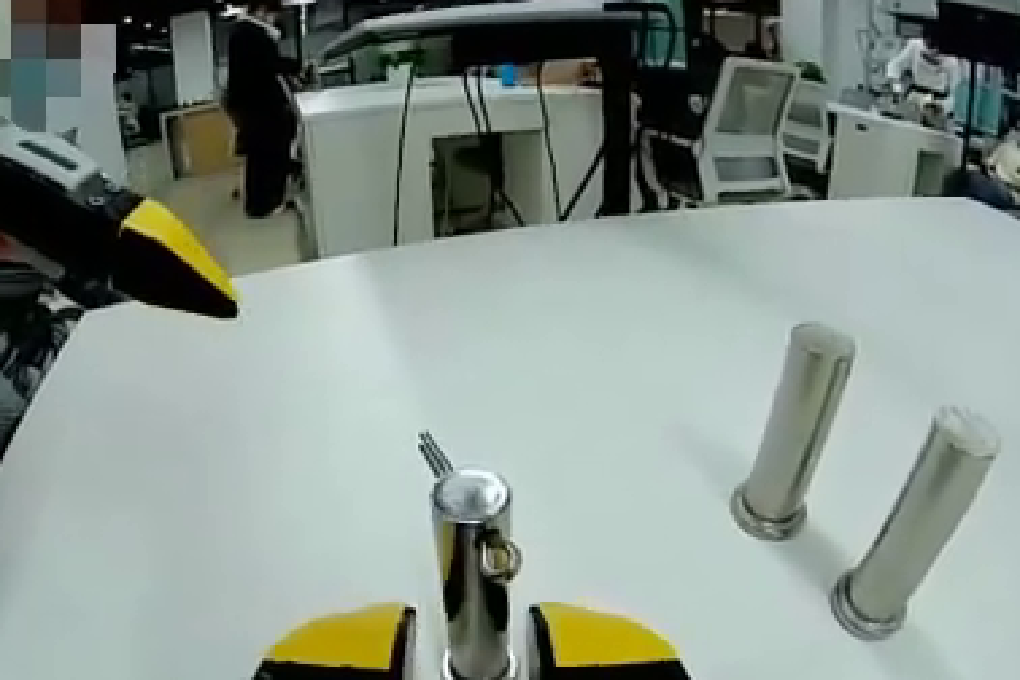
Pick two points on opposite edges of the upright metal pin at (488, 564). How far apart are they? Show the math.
Actual size: about 1.4 cm
Edge pixels: (441, 569), (519, 561)
Apparent size = sqrt((519 - 441)^2 + (569 - 561)^2) = 78 px
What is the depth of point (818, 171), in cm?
266.9
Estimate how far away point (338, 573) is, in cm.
15.5
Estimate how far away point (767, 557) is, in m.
0.144
